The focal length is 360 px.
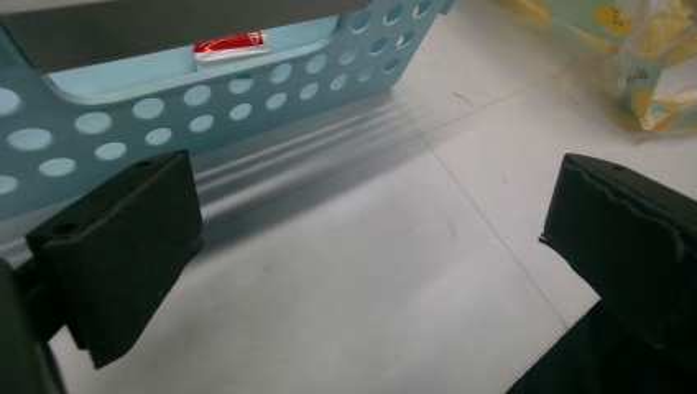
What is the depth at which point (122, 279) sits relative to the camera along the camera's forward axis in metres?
0.06

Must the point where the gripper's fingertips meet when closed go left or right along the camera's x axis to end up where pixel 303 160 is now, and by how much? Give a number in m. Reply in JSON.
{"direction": "left", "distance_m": 0.025}

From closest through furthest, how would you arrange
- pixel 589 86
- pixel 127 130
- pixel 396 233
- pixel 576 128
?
1. pixel 127 130
2. pixel 396 233
3. pixel 576 128
4. pixel 589 86

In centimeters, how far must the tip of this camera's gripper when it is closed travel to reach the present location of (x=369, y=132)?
7.1

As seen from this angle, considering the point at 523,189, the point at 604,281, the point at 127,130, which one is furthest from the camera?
the point at 523,189

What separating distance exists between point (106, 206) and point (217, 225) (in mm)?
76

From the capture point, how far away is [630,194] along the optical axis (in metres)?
0.07

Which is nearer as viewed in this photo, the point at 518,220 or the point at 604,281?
the point at 604,281

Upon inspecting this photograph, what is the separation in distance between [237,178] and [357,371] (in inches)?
3.43

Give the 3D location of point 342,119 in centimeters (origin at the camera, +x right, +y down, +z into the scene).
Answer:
(-0.3, -3.8, 17.3)

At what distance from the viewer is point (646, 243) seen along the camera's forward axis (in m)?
0.06

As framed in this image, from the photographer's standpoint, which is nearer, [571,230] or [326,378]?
[571,230]

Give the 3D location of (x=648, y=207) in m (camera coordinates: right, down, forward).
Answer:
(0.054, 0.002, 0.064)

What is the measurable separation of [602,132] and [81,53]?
0.26 meters

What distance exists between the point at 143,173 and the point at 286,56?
6.5 cm

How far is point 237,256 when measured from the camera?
0.432 ft

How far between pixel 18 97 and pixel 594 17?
28.0 cm

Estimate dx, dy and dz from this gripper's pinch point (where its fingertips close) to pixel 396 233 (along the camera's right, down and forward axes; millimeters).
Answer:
(16, 20, 44)

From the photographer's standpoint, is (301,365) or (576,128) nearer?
(301,365)

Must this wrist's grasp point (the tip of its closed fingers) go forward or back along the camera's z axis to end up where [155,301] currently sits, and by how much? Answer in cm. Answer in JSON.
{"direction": "back", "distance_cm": 3.8}

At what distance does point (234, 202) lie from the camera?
0.14 m

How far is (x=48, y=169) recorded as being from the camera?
107 mm

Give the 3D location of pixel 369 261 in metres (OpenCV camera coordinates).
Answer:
(0.008, 0.026, 0.143)

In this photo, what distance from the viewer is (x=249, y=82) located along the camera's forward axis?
0.12m

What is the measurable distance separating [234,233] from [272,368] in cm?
5.0

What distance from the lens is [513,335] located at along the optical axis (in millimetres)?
143

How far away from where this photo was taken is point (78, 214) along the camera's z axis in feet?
0.20
